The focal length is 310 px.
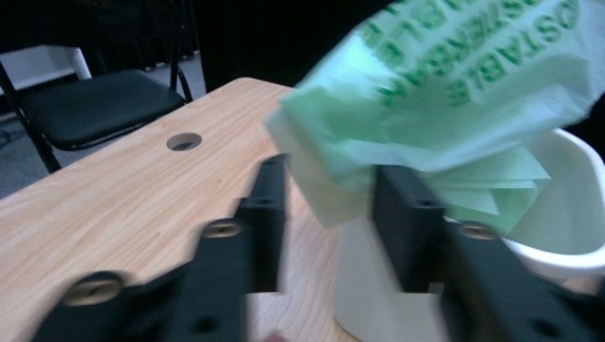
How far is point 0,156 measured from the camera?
1.428m

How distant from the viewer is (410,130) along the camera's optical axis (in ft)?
0.385

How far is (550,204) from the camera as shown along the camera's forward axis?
187mm

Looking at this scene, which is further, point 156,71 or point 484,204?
point 156,71

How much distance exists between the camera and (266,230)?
0.079 meters

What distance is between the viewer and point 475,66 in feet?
0.364

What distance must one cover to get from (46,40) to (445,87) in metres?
0.857

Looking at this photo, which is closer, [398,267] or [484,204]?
[398,267]

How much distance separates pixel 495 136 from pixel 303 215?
0.810 ft

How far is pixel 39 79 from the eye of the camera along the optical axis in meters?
1.504

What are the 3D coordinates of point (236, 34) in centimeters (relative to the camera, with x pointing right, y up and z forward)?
(-28.4, 58.5, 132.2)

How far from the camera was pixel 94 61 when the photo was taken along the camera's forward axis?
1835 millimetres

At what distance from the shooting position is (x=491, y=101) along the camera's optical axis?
11.5cm

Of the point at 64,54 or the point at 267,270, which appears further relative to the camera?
the point at 64,54

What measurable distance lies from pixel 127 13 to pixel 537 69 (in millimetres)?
868

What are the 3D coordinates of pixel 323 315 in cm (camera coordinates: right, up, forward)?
(1.7, -11.9, 25.4)

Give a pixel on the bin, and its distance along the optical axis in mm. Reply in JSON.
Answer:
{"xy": [371, 299], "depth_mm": 205}

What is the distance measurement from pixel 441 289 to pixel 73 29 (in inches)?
34.73
